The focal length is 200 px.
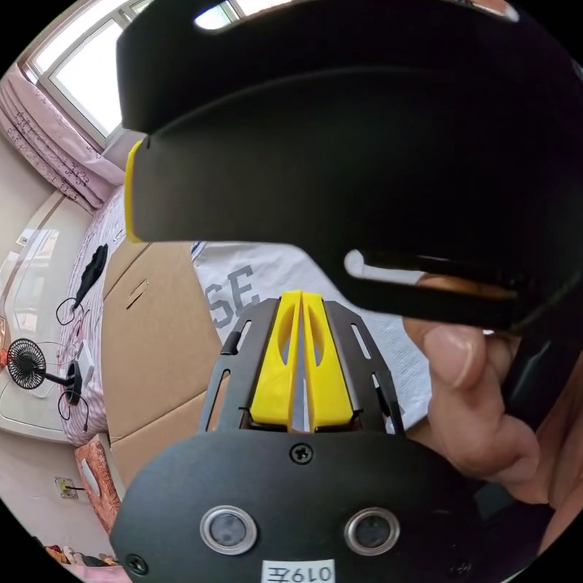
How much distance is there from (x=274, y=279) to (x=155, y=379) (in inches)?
15.08

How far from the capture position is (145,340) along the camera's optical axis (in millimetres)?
466

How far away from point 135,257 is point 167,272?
311mm

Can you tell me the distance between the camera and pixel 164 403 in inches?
14.44

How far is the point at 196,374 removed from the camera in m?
0.36

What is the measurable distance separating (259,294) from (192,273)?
0.23 meters

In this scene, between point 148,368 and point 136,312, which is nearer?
point 148,368

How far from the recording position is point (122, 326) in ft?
1.77

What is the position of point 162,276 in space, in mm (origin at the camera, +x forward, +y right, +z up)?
(536, -384, 47)

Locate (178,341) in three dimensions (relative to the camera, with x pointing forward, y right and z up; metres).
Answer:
(0.416, -0.259, -0.112)

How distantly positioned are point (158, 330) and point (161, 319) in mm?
30

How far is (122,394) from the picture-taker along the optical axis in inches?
16.90

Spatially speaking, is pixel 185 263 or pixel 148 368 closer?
pixel 148 368

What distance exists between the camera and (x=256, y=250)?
407mm

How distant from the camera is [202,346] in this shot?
385 mm

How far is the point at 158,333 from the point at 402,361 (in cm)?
53.5

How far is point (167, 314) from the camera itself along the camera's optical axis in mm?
463

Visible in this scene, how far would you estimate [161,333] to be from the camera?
44.7cm

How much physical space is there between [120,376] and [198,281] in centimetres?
40.9

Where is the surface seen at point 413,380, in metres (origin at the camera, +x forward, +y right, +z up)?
(0.231, 0.165, -0.120)
